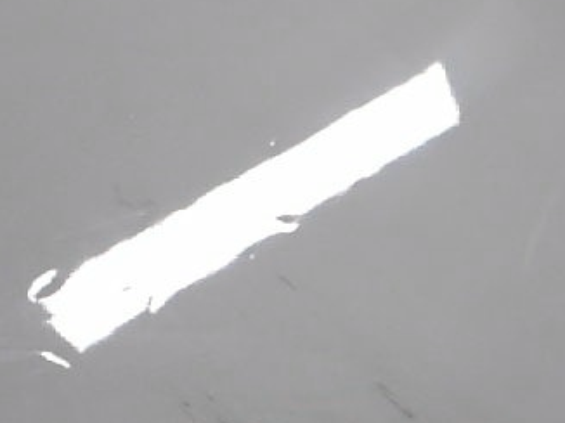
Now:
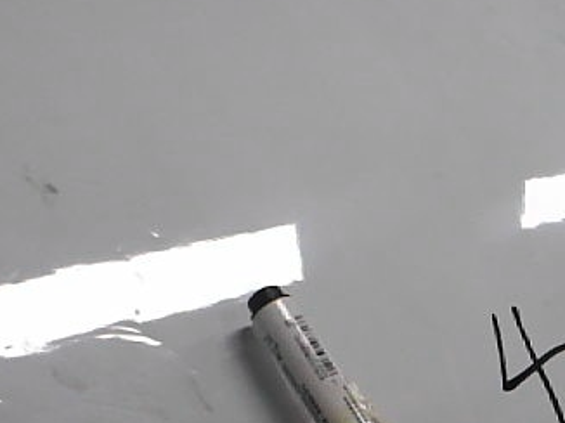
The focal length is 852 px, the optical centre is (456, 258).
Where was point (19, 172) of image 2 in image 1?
[109, 197]
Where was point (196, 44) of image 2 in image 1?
out of view
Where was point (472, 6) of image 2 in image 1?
out of view
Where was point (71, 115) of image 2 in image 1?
[143, 103]
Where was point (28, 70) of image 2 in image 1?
[77, 64]
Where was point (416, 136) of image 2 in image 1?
out of view
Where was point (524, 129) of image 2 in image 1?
out of view
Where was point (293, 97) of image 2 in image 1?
out of view
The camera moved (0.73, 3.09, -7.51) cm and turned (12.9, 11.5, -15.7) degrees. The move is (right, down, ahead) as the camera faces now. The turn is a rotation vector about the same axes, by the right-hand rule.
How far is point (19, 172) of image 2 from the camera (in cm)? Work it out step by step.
In image 1: (109, 197)
Lens distortion: small
With the camera's turn undone = (109, 197) rotated by (-12.9, -11.5, 15.7) degrees = (-101, 265)
Disparity in x = -101 − 19 = -120 px
Pixels from centre = -101 − 456 = -557 px
Depth = (focal length × move right − pixels from centre × move ahead) ÷ disparity = (852 × 0.73 − (-557) × (-7.51)) ÷ (-120) = (621.96 − 4183.07) ÷ (-120) = -3561.11 ÷ (-120) = 29.7 cm
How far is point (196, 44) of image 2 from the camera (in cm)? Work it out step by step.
In image 1: out of view, so can't triangulate
Depth ≈ 35.6 cm
